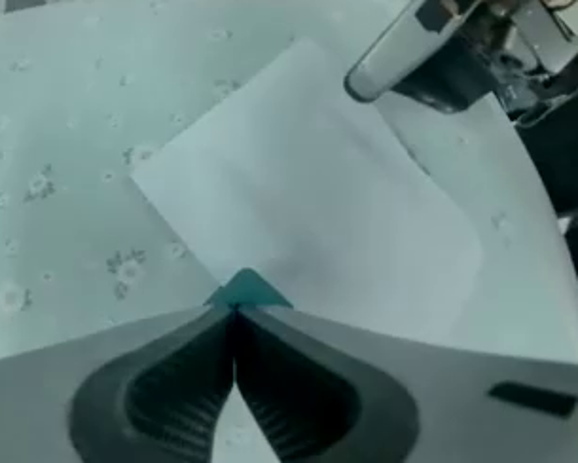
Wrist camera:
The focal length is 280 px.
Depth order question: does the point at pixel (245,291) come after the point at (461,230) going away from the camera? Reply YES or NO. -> NO
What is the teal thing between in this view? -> The gripper's jaws
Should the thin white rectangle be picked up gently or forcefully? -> Gently
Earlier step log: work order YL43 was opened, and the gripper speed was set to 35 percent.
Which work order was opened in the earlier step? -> Work order YL43
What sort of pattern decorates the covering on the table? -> Floral
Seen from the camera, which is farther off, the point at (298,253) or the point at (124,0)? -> The point at (124,0)
